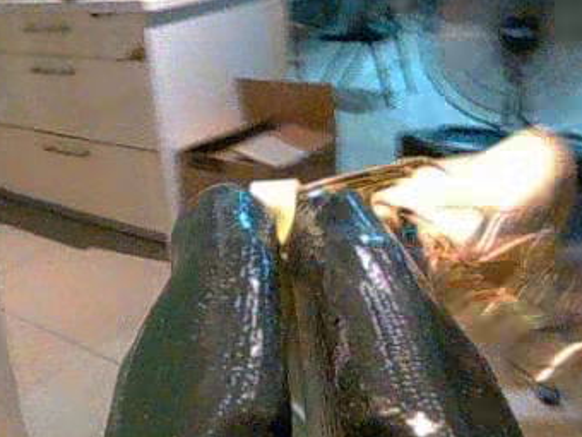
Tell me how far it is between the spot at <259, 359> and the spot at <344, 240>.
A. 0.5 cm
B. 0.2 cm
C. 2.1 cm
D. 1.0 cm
C
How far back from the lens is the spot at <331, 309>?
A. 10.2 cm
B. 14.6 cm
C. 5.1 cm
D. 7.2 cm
D
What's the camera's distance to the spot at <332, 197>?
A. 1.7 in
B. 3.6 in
B
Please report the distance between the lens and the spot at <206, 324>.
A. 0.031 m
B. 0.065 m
B
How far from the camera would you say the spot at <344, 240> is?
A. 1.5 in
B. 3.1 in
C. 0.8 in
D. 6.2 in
B
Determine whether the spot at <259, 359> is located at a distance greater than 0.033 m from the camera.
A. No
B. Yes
B
